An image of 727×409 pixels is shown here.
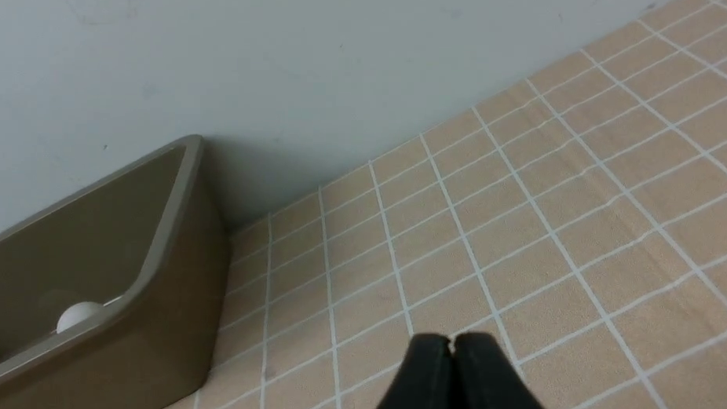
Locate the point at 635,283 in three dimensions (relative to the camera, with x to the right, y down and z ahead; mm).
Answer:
(132, 39, 336)

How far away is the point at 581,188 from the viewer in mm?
417

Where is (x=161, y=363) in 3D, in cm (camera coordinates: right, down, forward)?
(-11.8, 9.3, 43.4)

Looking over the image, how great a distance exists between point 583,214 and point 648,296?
0.082 m

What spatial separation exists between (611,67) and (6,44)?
0.439 m

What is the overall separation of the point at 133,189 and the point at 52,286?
0.377 feet

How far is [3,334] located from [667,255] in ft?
1.794

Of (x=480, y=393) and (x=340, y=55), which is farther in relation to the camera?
(x=340, y=55)

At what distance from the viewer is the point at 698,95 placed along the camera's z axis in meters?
0.428

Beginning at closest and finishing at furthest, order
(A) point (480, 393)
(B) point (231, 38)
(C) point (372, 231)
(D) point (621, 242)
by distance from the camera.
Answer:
1. (A) point (480, 393)
2. (D) point (621, 242)
3. (C) point (372, 231)
4. (B) point (231, 38)

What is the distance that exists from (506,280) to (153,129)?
1.067 feet

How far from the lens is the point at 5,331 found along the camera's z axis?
25.00 inches

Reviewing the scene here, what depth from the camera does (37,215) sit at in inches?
23.66

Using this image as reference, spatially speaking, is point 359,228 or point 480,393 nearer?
point 480,393

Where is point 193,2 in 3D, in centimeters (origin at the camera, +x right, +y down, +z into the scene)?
(-12.2, -14.6, 53.0)

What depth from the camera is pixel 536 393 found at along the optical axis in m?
0.318

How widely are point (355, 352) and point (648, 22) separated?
0.343m

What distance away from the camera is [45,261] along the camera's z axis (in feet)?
1.997

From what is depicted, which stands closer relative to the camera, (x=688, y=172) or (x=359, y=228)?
(x=688, y=172)

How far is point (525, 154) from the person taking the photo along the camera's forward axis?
477 mm

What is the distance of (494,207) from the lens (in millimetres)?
447

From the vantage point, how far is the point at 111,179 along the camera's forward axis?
1.912ft

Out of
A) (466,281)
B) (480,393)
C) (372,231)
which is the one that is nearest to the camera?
(480,393)
